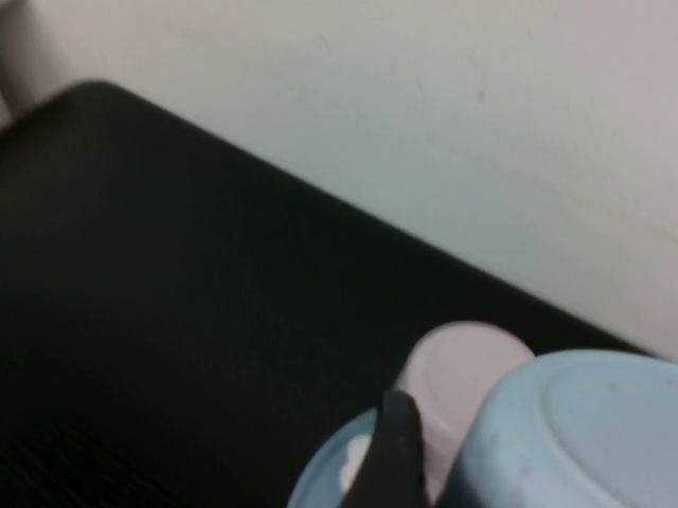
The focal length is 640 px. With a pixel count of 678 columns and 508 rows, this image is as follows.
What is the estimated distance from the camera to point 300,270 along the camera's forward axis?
42.1 centimetres

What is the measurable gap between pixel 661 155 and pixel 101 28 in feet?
1.49

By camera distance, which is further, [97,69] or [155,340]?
[97,69]

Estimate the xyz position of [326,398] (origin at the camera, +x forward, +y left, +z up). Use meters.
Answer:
(0.371, 0.002, -0.079)

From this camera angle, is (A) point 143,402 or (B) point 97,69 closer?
(A) point 143,402

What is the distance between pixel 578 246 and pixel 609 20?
148 mm

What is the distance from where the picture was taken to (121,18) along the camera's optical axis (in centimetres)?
53.0

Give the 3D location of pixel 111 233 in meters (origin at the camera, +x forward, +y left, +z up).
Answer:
(0.444, 0.151, 0.020)

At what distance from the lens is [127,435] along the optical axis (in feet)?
1.17

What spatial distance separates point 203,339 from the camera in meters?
0.39

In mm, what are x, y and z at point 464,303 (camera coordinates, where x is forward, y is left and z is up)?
(420, -88, -27)

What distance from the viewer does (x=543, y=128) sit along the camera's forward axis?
0.36m

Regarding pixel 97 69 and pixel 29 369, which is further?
pixel 97 69

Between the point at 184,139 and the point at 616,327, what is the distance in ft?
1.13

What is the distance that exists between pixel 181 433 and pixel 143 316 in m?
0.08

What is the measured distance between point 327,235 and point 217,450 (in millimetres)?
164

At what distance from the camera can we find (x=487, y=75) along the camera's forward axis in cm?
36.2

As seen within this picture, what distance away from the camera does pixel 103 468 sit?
0.34m

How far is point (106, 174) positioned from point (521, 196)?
0.30m

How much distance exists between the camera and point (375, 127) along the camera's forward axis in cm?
44.2

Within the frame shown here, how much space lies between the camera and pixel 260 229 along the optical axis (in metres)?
0.44
